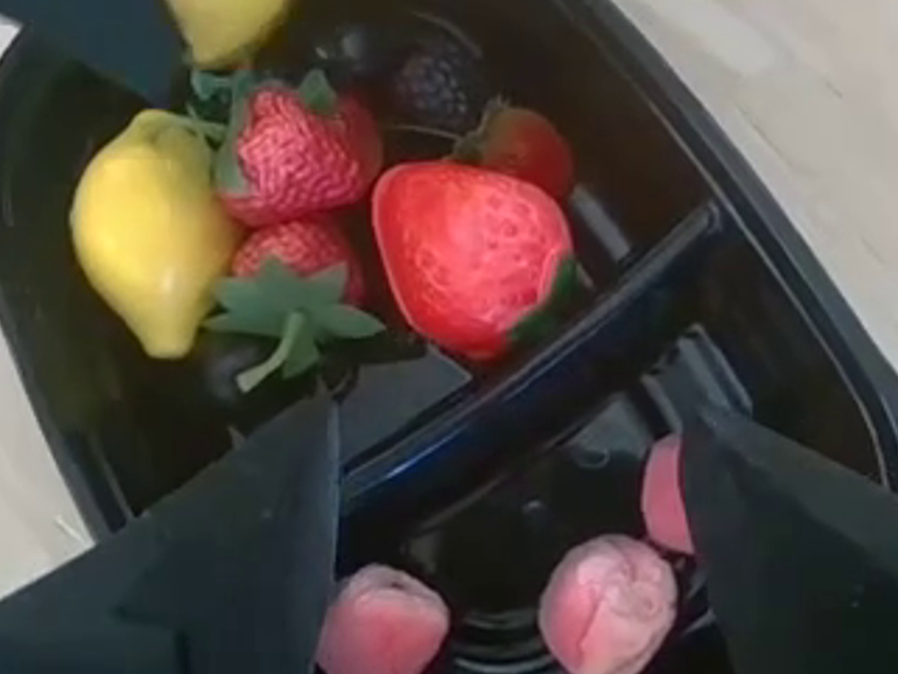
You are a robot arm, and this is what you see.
> Say how far the tool tip is from the tray @ [15, 121]. Measure in mm.
179 millimetres
